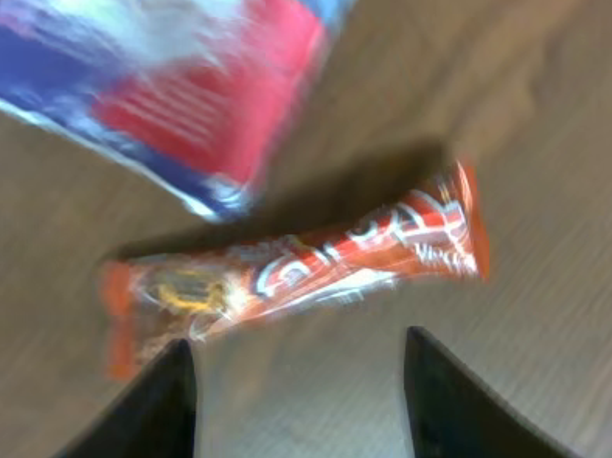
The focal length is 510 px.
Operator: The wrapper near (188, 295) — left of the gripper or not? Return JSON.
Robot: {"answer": true}
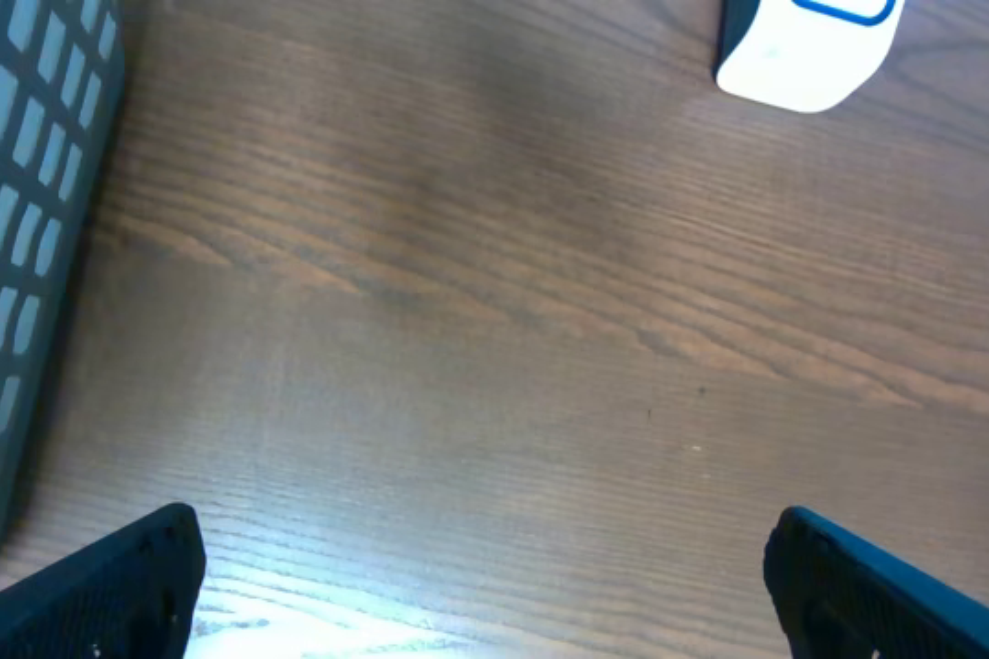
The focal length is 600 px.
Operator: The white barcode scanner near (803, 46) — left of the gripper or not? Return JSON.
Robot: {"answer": false}
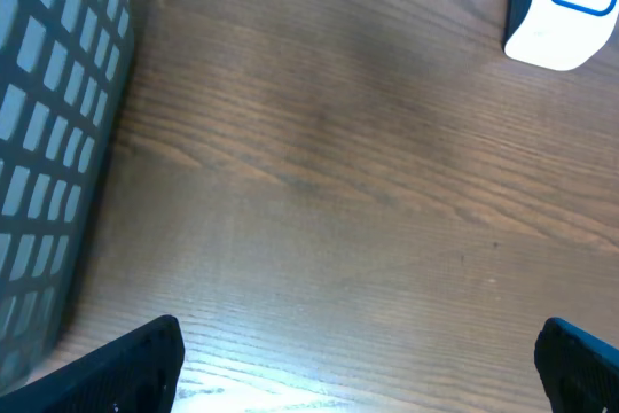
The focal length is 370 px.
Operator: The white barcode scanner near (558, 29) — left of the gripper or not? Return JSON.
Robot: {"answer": false}
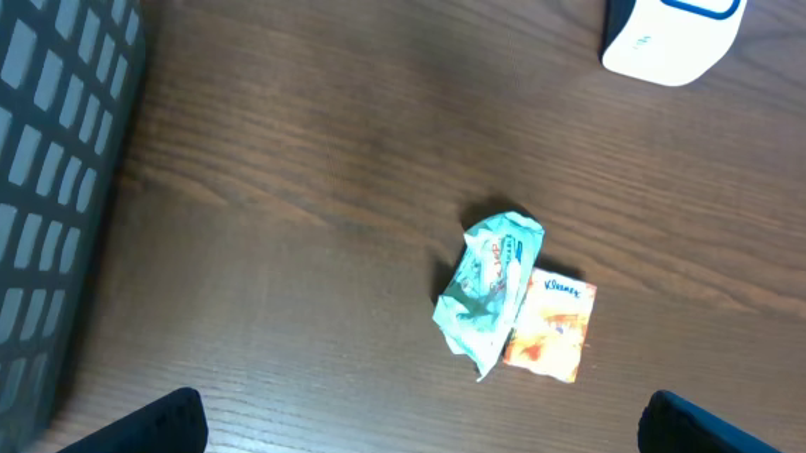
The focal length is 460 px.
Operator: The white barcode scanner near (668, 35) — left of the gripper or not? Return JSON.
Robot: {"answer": false}
